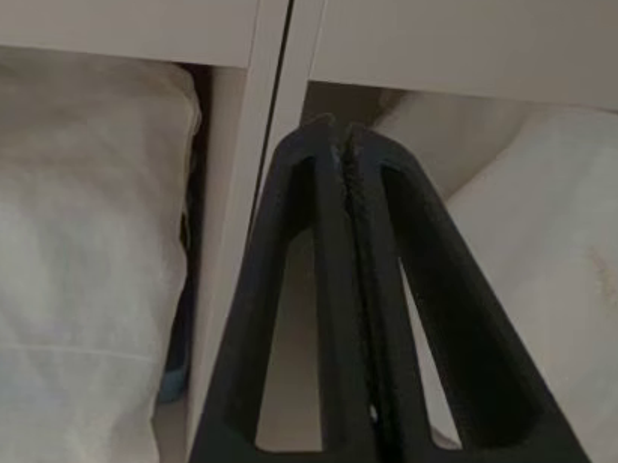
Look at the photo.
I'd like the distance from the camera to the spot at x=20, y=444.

75.1 centimetres

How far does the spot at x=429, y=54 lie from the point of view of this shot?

51.9 centimetres

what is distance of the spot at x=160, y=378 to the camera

77.5 centimetres

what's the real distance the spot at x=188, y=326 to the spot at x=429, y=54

35.1 centimetres

